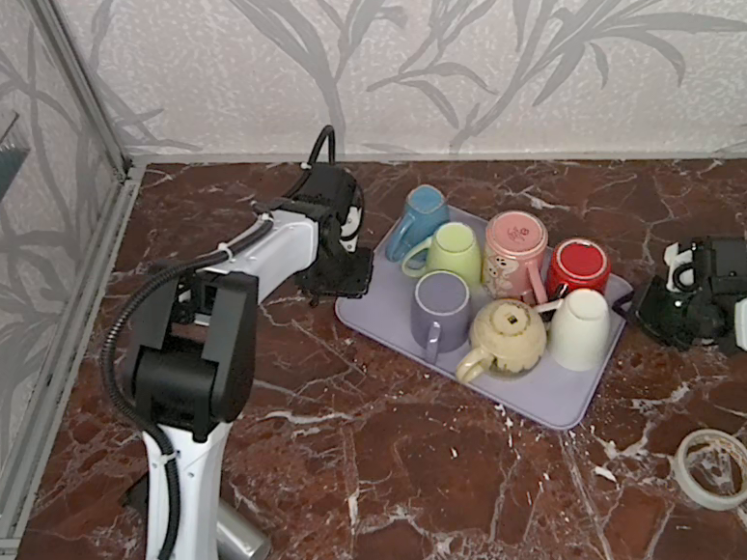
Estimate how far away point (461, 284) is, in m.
0.969
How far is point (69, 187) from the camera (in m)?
1.139
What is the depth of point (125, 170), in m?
1.254
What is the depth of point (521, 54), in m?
1.135
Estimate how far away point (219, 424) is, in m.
0.604
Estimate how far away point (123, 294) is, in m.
1.075
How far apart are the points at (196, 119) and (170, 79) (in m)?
0.089
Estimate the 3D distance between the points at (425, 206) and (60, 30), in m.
0.595
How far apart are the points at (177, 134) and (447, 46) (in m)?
0.501
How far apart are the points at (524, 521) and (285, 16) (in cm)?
77.6
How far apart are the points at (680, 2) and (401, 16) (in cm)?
41.8
